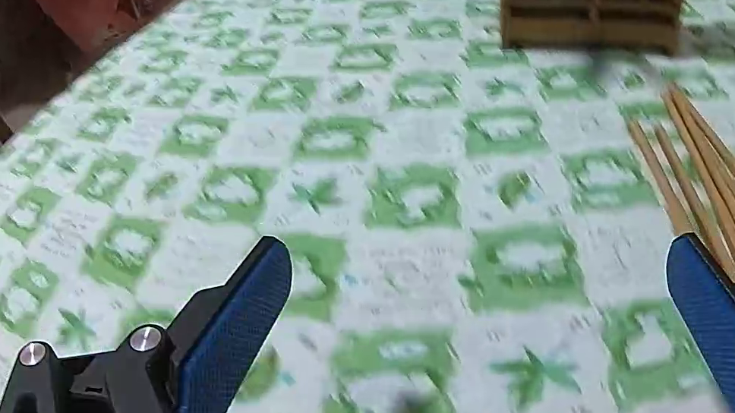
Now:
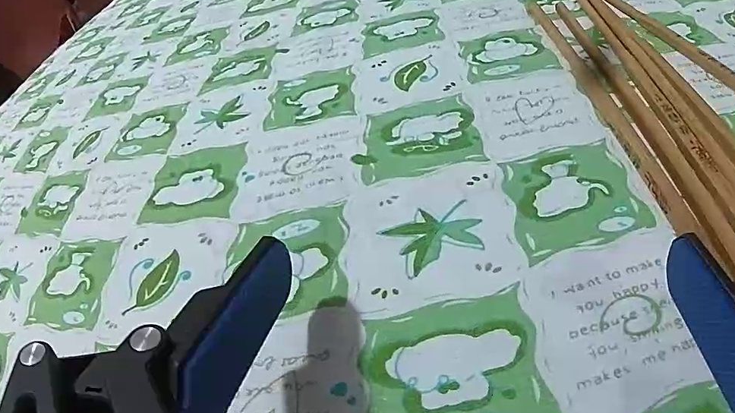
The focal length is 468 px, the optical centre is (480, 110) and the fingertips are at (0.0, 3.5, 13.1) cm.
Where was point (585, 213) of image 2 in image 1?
[668, 368]
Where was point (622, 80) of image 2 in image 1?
[710, 224]
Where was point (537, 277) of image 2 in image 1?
out of view
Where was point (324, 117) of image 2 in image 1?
[429, 225]
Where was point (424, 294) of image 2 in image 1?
out of view
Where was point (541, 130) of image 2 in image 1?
[637, 276]
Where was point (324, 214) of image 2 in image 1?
[432, 338]
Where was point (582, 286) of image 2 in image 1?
out of view
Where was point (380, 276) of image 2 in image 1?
[486, 410]
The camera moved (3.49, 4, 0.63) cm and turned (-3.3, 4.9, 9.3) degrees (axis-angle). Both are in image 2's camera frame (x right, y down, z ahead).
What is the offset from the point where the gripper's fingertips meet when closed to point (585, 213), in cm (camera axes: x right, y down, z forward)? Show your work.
Match in image 1: (668, 368)
Lens distortion: too large to triangulate
Estimated depth ≈ 14.3 cm
Right of the camera ≈ 3.3 cm
Down from the camera ≈ 3.3 cm
From the fingertips = (right, down, depth) − fingertips = (3.3, 3.3, 14.3) − (0.0, 3.5, 13.1) = (3.3, -0.2, 1.2) cm
If I closed now, would that point be between the fingertips? maybe
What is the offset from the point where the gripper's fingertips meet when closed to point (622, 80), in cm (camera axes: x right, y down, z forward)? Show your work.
Match in image 1: (710, 224)
Lens distortion: too large to triangulate
Estimated depth ≈ 20.0 cm
Right of the camera = (x − centre x) × depth ÷ focal length = (622 − 480) × 20.0 ÷ 468 = 6.1 cm
Down from the camera = (y − centre y) × depth ÷ focal length = (80 − 110) × 20.0 ÷ 468 = -1.3 cm
From the fingertips = (right, down, depth) − fingertips = (6.1, -1.3, 20.0) − (0.0, 3.5, 13.1) = (6.1, -4.8, 6.9) cm
If I closed now, would that point be between the fingertips? no
